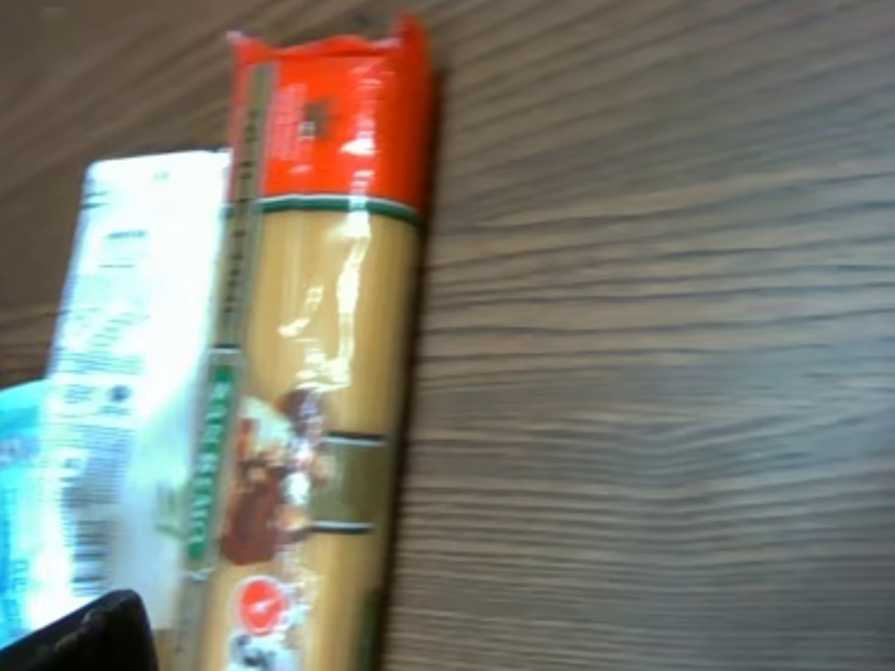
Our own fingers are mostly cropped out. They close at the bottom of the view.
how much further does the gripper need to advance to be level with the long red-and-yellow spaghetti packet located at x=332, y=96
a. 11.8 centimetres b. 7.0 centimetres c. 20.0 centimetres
c.
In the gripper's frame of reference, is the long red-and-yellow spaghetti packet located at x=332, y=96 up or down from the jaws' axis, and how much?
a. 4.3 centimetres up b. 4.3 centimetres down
a.
